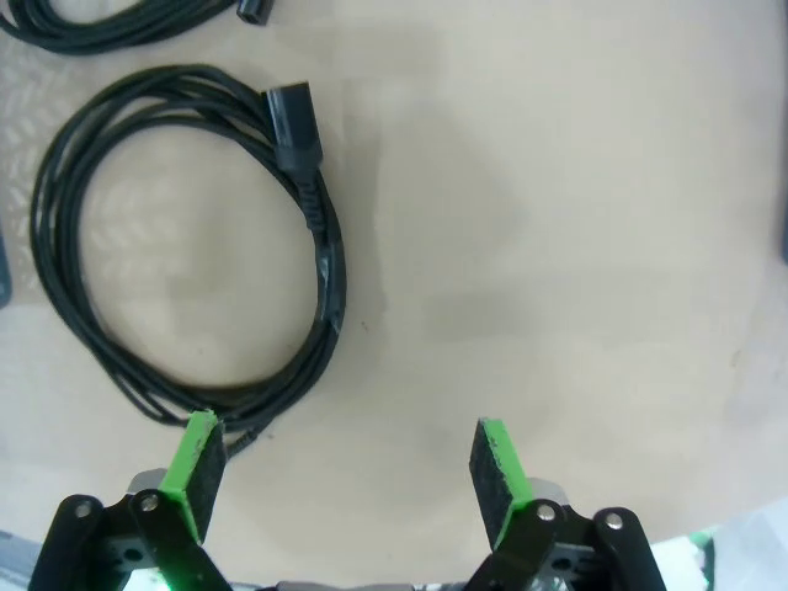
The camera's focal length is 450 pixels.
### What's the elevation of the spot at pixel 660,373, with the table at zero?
0 mm

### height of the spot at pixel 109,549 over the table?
133 mm

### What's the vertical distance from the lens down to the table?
185 mm

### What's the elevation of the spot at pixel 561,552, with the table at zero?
130 mm

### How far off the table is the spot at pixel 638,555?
139 mm

